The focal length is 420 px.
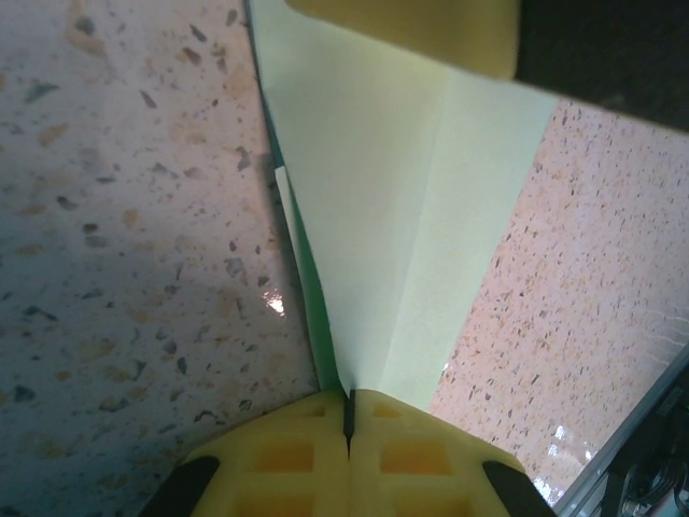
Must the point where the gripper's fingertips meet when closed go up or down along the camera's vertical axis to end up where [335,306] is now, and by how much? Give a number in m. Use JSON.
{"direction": "up", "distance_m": 0.024}

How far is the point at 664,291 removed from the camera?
258 millimetres

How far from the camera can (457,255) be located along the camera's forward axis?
111 mm

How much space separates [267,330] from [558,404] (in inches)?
6.37

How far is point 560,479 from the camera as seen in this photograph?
213 millimetres

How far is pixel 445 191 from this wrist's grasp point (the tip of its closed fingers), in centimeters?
5.6

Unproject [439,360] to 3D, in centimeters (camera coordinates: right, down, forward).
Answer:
(2.7, 2.9, 11.7)

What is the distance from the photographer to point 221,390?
75mm

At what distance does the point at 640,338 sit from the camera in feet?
0.81

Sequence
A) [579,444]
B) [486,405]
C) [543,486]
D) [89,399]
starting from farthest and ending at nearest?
[579,444]
[543,486]
[486,405]
[89,399]

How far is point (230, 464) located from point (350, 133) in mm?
59

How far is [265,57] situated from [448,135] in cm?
5.0

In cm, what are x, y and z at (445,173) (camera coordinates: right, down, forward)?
(2.4, -2.0, 10.1)

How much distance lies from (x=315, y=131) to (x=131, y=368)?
0.05 m

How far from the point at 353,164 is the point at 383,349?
0.05 m

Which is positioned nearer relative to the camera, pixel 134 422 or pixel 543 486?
pixel 134 422

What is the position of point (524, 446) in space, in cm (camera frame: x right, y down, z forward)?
(7.5, 7.8, 17.2)

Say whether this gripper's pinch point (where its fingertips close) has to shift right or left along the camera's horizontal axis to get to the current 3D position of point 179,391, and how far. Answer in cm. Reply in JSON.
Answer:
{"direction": "left", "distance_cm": 2.9}

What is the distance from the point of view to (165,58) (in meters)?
0.06

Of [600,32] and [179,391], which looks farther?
[179,391]

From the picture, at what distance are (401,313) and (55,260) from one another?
71 mm

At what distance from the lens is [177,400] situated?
0.07 metres

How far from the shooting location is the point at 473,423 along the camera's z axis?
0.14 metres

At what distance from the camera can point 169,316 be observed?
66 millimetres

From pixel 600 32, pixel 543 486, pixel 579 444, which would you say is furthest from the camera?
pixel 579 444

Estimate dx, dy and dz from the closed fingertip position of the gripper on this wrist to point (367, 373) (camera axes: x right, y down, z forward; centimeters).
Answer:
(0.4, -0.7, 0.6)

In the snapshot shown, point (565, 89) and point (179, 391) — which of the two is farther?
point (179, 391)
